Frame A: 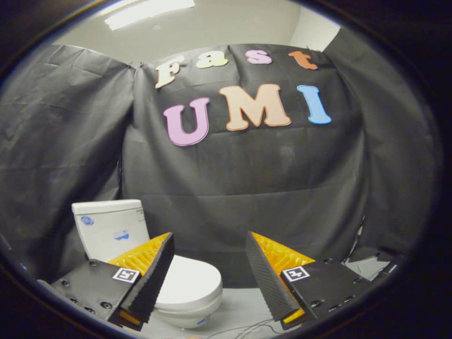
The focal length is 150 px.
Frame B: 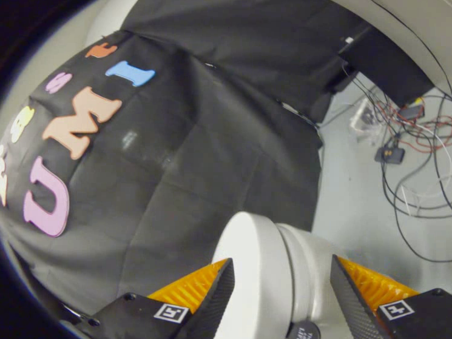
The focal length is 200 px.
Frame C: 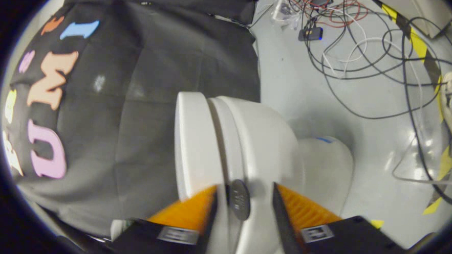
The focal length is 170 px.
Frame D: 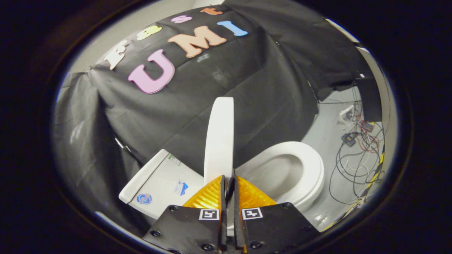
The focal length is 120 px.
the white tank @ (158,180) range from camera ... 0.343 meters.
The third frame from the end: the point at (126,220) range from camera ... 0.614 meters.
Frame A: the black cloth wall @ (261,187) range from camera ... 0.722 meters.
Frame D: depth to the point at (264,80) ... 0.725 meters.
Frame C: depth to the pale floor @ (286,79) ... 0.526 meters.
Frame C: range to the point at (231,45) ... 0.789 meters.
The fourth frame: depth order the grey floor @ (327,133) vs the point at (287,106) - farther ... The point at (287,106).
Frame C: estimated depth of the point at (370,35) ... 0.206 meters.
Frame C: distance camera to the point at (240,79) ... 0.791 meters.
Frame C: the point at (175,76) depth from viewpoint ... 0.716 meters.
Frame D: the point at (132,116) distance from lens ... 0.556 meters.
